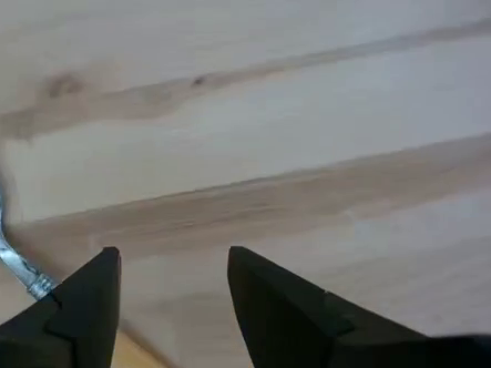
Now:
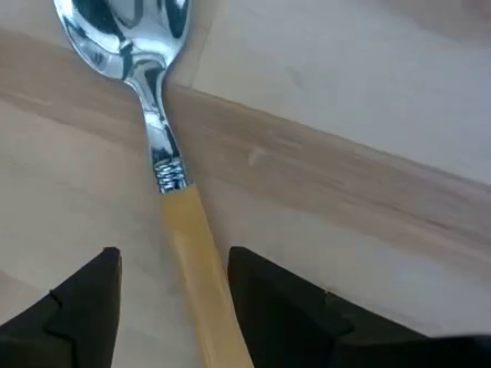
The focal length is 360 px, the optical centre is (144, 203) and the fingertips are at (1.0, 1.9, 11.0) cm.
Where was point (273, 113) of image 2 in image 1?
[85, 209]
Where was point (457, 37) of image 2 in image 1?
[156, 114]
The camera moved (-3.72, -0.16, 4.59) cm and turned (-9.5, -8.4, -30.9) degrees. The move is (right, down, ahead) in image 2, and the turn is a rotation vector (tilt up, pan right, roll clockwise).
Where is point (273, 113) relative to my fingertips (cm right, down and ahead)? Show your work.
In image 1: (85, 209)
Lens distortion: small
Without the rotation = (85, 209) rotated by (9.5, 8.4, 30.9) degrees = (157, 134)
Disparity in x = 157 - 273 = -116 px
Pixels from centre = 157 - 144 = 13 px
Depth = (focal length * move right - pixels from centre * move ahead) / disparity = (360 * (-3.72) - 13 * 4.59) / (-116) = (-1339.2 - 59.67) / (-116) = -1398.87 / (-116) = 12.1 cm
Right of the camera = (x - centre x) * depth / focal length = (273 - 144) * 12.1 / 360 = 4.3 cm
Down from the camera = (y - centre y) * depth / focal length = (113 - 203) * 12.1 / 360 = -3.0 cm
From the fingertips = (right, down, depth) - fingertips = (4.3, -3.0, 12.1) - (1.0, 1.9, 11.0) = (3.3, -4.9, 1.1) cm
Between the fingers? no
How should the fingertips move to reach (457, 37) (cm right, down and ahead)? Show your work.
In image 1: (156, 114)
Lens distortion: small
Without the rotation = (156, 114) rotated by (9.5, 8.4, 30.9) degrees = (274, 82)
Disparity in x = 274 - 457 = -183 px
Pixels from centre = 274 - 144 = 130 px
Depth = (focal length * move right - pixels from centre * move ahead) / disparity = (360 * (-3.72) - 130 * 4.59) / (-183) = (-1339.2 - 596.7) / (-183) = -1935.9 / (-183) = 10.6 cm
Right of the camera = (x - centre x) * depth / focal length = (457 - 144) * 10.6 / 360 = 9.2 cm
Down from the camera = (y - centre y) * depth / focal length = (37 - 203) * 10.6 / 360 = -4.9 cm
From the fingertips = (right, down, depth) - fingertips = (9.2, -4.9, 10.6) - (1.0, 1.9, 11.0) = (8.2, -6.8, -0.4) cm
Between the fingers? no
